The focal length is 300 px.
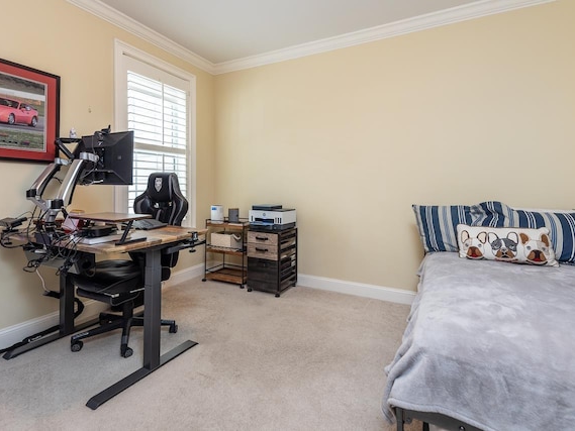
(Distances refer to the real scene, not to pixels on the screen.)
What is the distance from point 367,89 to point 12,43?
294 cm

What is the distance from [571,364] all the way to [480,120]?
2.34 meters

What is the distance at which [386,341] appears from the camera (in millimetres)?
2275

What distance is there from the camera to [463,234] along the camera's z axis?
91.5 inches

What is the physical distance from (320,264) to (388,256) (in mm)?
759

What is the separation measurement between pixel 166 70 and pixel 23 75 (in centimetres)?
141

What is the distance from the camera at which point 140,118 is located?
3.04m

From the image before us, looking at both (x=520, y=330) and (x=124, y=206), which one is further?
(x=124, y=206)

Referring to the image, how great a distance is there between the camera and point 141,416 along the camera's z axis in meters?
1.48

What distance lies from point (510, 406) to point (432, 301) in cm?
50

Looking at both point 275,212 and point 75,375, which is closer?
point 75,375

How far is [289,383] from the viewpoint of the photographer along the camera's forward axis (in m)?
1.78

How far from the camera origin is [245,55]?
3.66m

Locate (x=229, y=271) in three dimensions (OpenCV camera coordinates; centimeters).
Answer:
(-74, 71, 387)

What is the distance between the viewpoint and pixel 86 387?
1.69 m

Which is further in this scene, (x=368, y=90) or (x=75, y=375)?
(x=368, y=90)

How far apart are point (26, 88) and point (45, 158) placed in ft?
1.64

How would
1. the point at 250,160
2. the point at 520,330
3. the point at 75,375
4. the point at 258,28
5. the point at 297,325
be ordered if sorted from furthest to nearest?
the point at 250,160, the point at 258,28, the point at 297,325, the point at 75,375, the point at 520,330

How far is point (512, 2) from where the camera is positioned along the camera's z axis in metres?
2.56

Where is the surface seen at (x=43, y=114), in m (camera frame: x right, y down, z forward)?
(-1.82, -0.75, 2.23)

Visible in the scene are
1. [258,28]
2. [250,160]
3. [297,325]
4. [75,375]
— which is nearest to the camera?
[75,375]

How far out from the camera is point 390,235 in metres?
3.11

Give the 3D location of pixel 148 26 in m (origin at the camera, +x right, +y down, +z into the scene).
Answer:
(-1.38, -1.86, 2.97)
